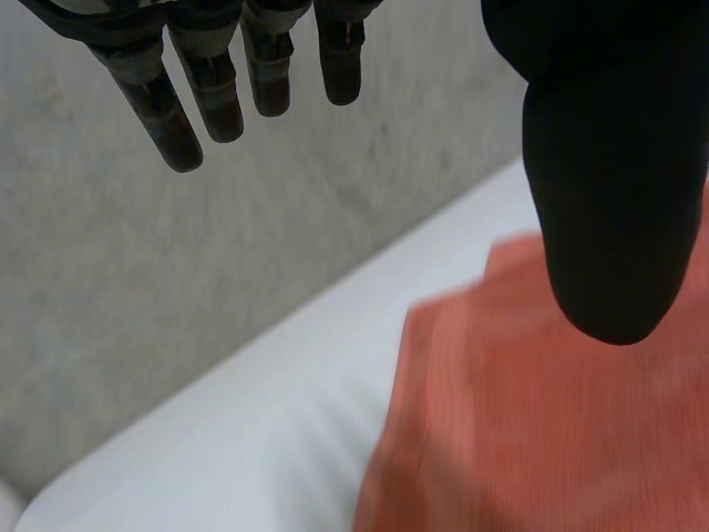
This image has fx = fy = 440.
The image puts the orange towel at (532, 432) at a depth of 0.253 m.
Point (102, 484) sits 0.476 m from the camera.
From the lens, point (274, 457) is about 0.352 m away.
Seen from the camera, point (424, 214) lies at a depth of 0.741 m.
